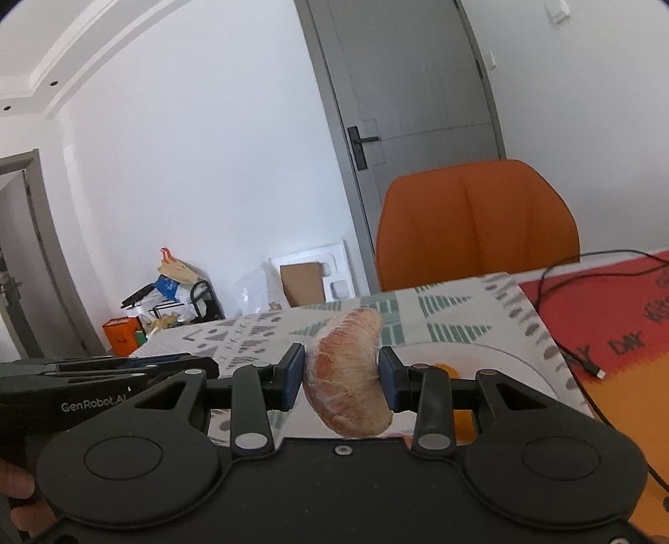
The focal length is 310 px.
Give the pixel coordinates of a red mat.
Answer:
[619, 319]

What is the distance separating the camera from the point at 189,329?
21.83 inches

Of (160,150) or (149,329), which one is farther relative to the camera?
(149,329)

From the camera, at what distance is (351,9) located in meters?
1.217

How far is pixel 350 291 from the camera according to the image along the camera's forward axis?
5.753 feet

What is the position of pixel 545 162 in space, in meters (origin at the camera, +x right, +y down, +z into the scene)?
(0.805, -0.458, 1.001)

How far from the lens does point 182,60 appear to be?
4.597 ft

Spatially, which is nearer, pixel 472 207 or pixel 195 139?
pixel 472 207

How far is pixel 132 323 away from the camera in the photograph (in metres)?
1.980

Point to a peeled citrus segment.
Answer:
[347, 372]

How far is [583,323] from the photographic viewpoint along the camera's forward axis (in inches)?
10.96

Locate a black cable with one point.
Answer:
(575, 357)

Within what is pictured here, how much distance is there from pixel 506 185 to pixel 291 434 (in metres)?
0.677

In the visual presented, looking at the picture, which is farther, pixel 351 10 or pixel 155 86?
pixel 155 86

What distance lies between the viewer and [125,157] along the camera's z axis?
167.3 centimetres

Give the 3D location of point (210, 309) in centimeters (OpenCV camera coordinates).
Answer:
(-85.2, 21.0, 186.8)

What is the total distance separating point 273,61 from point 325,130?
518mm

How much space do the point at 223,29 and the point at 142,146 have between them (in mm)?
925

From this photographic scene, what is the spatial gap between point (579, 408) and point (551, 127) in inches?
43.63

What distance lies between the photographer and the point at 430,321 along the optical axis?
0.373m
